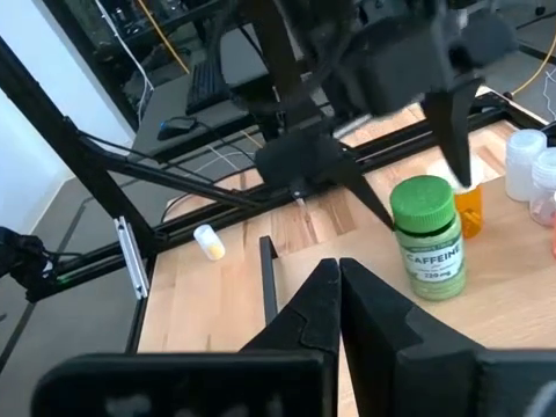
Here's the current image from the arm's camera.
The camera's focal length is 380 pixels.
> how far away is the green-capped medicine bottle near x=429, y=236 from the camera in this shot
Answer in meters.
0.253 meters
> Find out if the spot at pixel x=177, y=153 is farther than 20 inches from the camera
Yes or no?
Yes
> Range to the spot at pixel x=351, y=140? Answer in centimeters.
80.5 centimeters
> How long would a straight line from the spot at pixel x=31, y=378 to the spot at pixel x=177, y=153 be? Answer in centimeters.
155.3 centimeters
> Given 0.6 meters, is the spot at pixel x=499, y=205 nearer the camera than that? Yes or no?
Yes
